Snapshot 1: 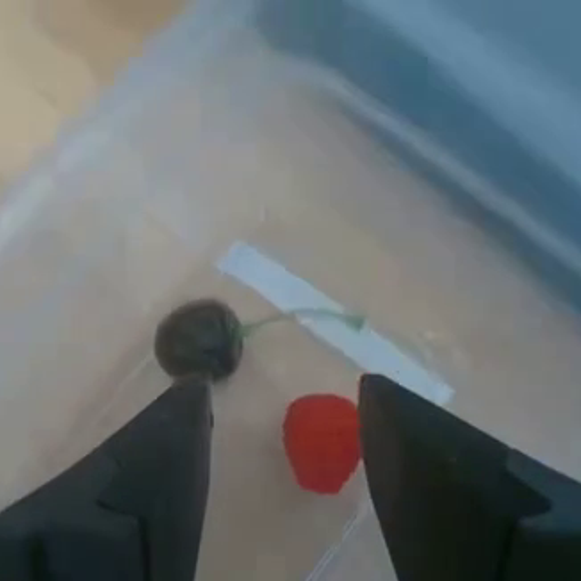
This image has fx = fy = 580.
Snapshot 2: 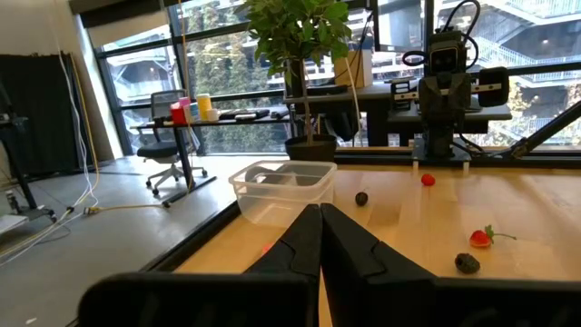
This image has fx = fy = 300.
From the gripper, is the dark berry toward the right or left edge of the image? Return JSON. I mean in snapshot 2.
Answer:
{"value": "right"}
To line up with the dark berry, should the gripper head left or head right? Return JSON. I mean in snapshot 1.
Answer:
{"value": "left"}
